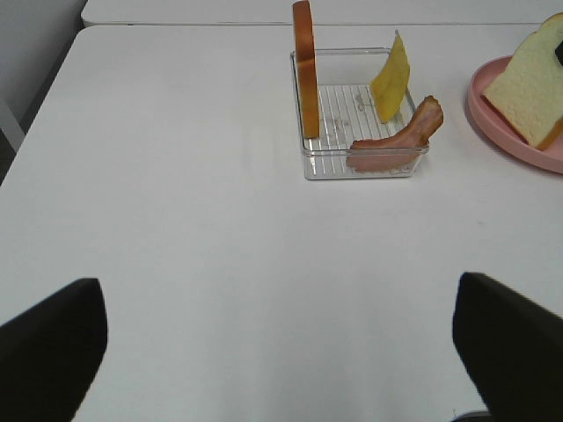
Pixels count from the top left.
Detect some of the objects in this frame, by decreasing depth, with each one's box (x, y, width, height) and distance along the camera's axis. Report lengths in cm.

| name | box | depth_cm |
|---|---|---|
| yellow chip | [370, 31, 40, 92] | 54.4 |
| bread slice | [483, 13, 80, 136] | 52.6 |
| pink plate | [468, 56, 95, 117] | 51.9 |
| bread slice | [292, 0, 28, 138] | 45.0 |

